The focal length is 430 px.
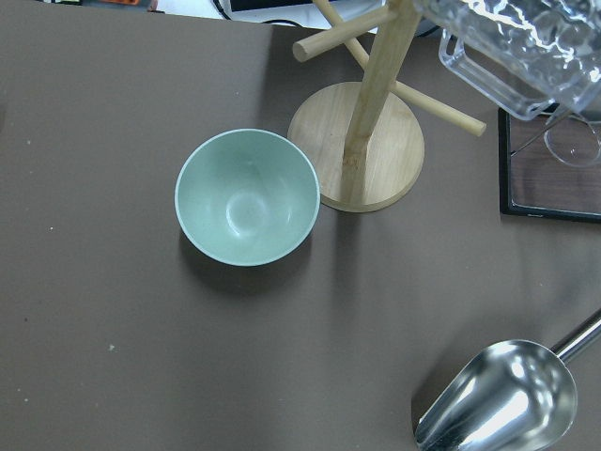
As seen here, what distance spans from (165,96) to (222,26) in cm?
11.1

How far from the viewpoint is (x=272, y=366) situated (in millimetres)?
420

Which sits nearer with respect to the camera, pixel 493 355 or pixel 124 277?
pixel 493 355

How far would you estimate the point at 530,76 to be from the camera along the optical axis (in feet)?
0.68

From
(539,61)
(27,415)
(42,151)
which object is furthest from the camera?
(42,151)

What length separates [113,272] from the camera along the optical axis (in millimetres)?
438

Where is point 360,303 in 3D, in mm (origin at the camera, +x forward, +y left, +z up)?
(438, -59, -81)

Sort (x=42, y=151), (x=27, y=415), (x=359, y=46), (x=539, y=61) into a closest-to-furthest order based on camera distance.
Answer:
1. (x=539, y=61)
2. (x=359, y=46)
3. (x=27, y=415)
4. (x=42, y=151)

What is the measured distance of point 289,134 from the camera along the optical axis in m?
0.47

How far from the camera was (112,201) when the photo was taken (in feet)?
1.50

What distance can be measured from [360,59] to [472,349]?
29.6 centimetres

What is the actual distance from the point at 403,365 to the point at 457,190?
19.5 centimetres

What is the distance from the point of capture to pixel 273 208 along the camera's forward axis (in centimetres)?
45.0

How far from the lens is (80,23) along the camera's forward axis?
51.0 cm

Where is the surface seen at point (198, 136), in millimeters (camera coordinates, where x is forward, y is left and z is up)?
(479, 114, 96)

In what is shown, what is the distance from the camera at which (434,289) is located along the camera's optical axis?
0.45 metres

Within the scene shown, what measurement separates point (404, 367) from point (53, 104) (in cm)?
46.9

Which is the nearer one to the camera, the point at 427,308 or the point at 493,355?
the point at 493,355

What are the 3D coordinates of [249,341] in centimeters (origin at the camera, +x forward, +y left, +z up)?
(42.5, 5.1, -11.5)

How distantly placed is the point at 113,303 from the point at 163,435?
0.14 meters

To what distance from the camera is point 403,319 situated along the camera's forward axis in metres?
0.44

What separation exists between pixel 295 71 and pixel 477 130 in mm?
261

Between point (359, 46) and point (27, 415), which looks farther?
point (27, 415)
